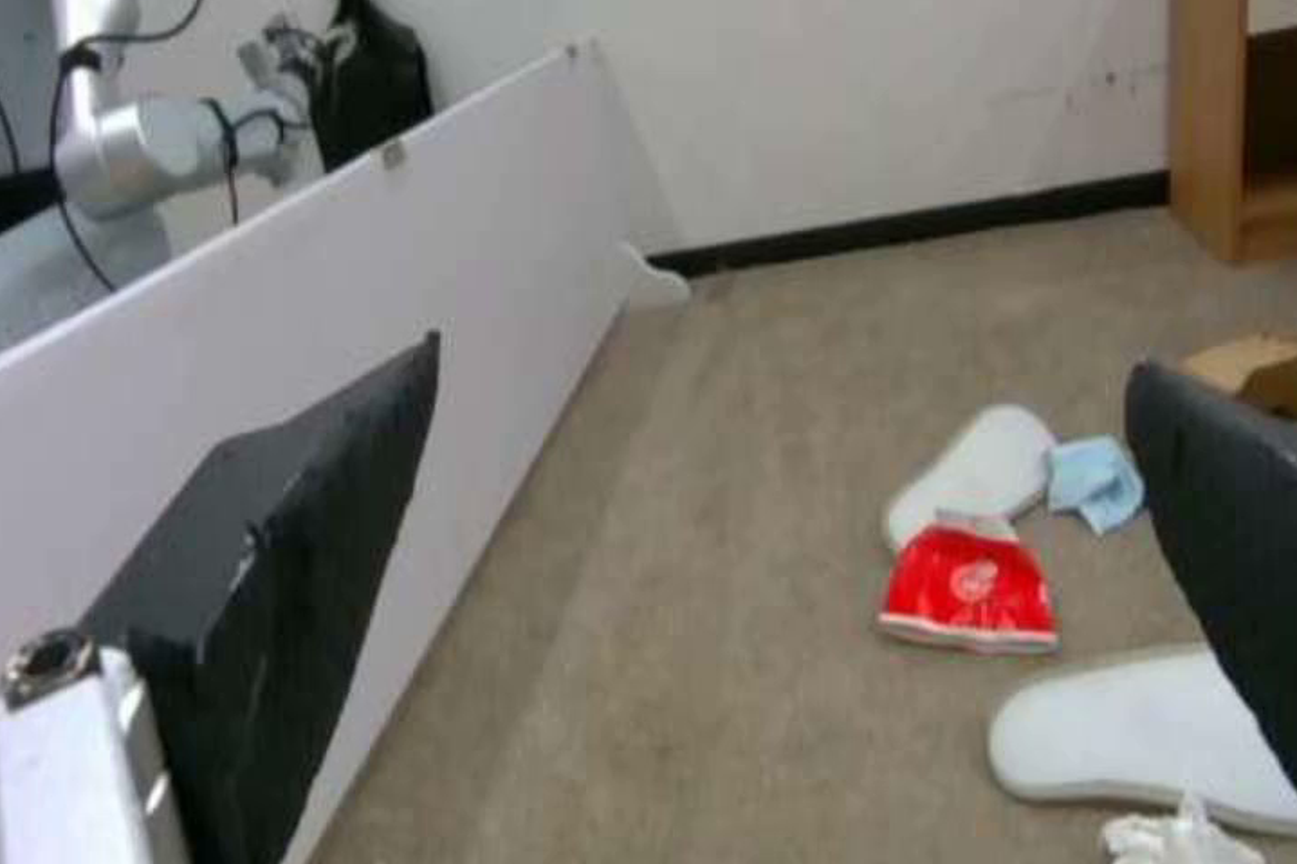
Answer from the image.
### Give me the depth of the white slipper sole at (x=1151, y=726). Roughly is fine.
68 centimetres

### What's the overall length of the red packet? Roughly is fine.
15 centimetres

### What's the depth to the red packet? Roughly is fine.
85 centimetres

